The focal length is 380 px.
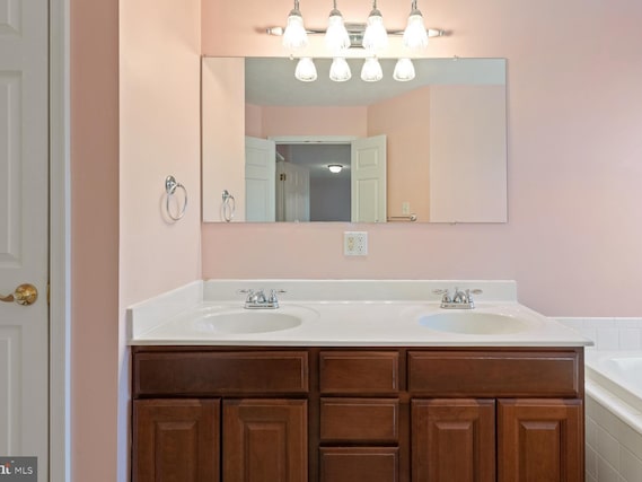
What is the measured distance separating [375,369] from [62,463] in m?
0.99

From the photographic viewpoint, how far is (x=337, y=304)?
5.69 ft

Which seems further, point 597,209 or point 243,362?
point 597,209

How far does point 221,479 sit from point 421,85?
1787 millimetres

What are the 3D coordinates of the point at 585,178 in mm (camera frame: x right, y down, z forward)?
(1233, -289, 1765)

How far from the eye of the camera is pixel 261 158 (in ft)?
5.93

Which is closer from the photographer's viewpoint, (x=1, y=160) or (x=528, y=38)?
(x=1, y=160)

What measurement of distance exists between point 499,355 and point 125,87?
57.0 inches

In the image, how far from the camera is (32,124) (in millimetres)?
1151

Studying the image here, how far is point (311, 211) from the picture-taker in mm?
1805

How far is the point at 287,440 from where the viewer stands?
119 centimetres

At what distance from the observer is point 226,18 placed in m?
1.82

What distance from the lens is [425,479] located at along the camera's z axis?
119 cm

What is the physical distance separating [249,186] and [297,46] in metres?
0.70

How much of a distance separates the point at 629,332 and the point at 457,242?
90cm

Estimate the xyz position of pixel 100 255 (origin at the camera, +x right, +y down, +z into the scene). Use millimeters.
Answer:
(-666, 45, 1142)

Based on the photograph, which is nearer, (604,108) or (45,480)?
(45,480)

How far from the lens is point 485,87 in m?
1.78

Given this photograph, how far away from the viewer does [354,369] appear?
121 cm

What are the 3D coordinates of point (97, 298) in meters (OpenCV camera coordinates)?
(-0.68, 0.18, 1.15)

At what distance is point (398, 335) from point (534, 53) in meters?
1.51
